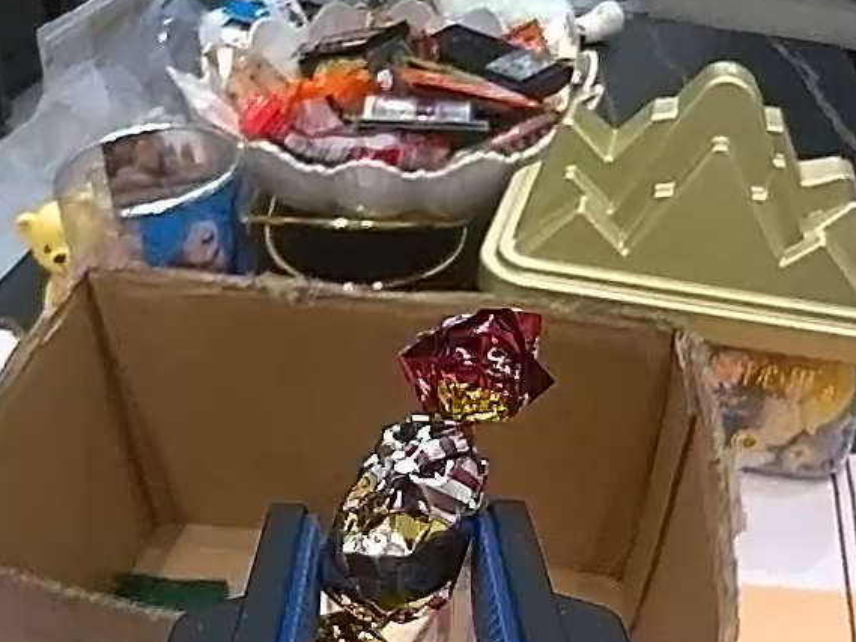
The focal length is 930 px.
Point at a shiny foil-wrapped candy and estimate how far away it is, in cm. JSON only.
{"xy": [400, 536], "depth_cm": 11.0}
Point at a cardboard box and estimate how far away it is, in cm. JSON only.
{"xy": [142, 435], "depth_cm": 38.9}
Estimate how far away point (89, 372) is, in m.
0.353
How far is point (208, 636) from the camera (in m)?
0.092
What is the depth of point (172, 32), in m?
0.687
